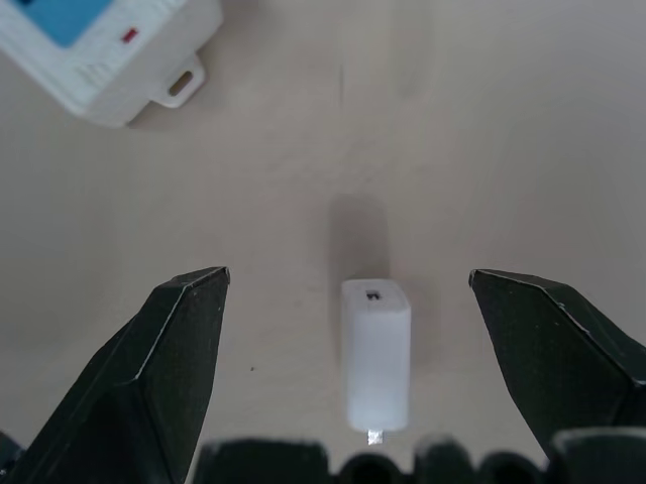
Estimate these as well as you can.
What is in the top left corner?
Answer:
Part of a white and blue device
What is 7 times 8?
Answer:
7 times 8 is 56.
Estimate the camera's range to the white charger at (375, 353). Use millimeters.
Answer:
139 millimeters, roughly.
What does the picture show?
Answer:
A robot gripper's two dark fingers are on either side of a small white block-shaped object on a pale surface, with part of a white and blue device at the upper left.
How far from the white charger at (375, 353) is the point at (380, 220)? Use millimeters.
Answer:
Looks like 52 millimeters.
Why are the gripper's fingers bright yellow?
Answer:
The gripper's fingers are actually black, not yellow.
How much more distant from the viewpoint is the point at (335, 71) than the point at (552, 352)? Use millimeters.
Answer:
Approximately 74 millimeters.
